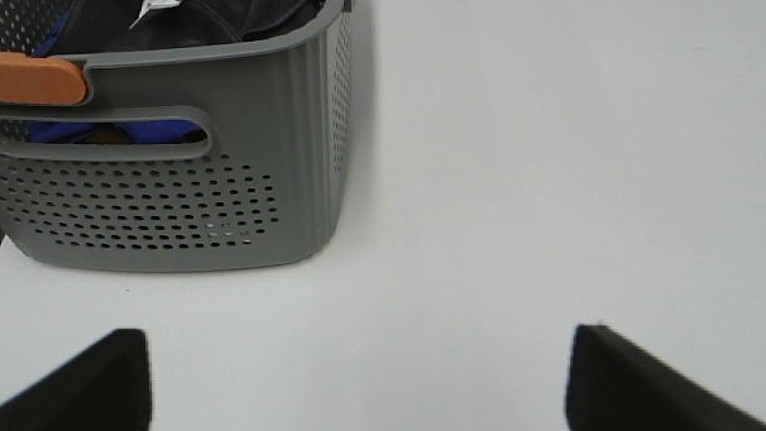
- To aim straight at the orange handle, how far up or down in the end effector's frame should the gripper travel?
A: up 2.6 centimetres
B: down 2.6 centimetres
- A
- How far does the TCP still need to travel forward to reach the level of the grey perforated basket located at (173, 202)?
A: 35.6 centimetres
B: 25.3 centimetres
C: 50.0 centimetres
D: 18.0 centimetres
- B
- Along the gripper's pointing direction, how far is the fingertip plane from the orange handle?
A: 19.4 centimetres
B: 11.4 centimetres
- A
